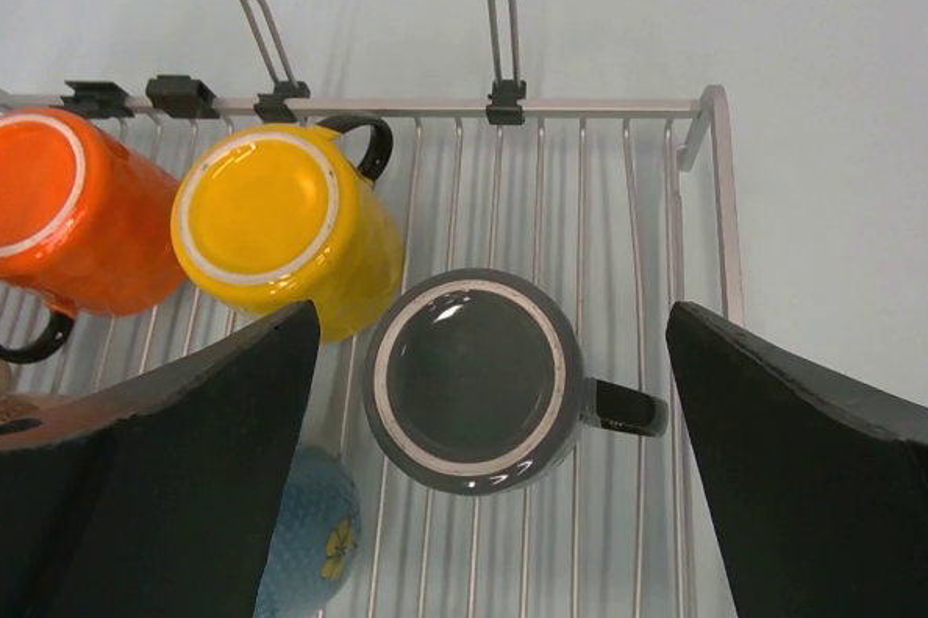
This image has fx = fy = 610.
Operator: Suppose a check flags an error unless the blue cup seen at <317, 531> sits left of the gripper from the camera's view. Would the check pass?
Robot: yes
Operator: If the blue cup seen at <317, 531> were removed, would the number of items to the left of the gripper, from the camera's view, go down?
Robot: yes
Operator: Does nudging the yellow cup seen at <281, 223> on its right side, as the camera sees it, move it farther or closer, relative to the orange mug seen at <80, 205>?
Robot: closer
